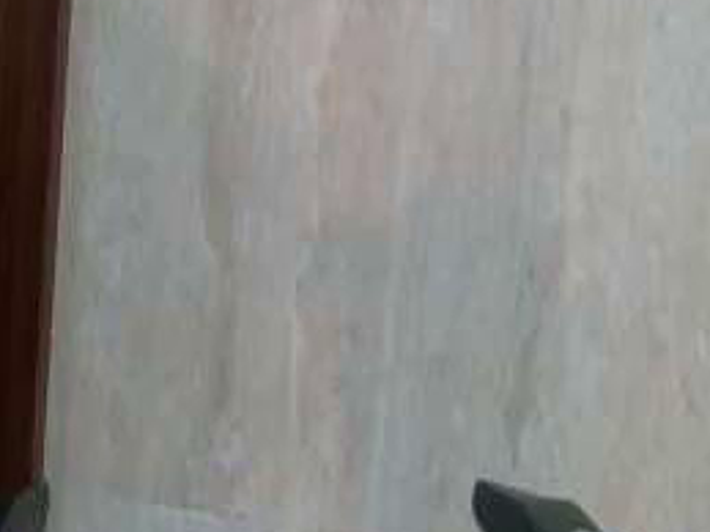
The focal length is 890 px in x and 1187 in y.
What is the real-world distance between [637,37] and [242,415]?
0.247m

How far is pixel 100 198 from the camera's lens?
0.468 meters

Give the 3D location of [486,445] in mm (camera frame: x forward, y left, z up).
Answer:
(476, -65, -69)

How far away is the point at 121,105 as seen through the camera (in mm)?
465

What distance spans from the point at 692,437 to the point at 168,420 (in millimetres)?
267

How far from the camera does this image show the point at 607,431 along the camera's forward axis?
1.558 ft

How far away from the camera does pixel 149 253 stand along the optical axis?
470mm

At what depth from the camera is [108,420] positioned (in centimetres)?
47.5

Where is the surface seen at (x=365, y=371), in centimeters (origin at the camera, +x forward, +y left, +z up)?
(47.4, -0.4, -4.1)

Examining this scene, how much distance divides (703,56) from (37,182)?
0.340 meters

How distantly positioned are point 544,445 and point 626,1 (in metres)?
0.172

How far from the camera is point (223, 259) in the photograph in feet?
1.542

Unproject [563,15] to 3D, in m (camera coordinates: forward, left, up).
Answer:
(0.463, -0.102, 0.095)

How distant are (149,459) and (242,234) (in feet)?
0.347

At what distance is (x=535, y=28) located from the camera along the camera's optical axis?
46.3 centimetres

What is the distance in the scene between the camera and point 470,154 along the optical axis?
467 millimetres

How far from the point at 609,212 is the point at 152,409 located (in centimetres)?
24.9

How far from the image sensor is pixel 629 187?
1.535 feet
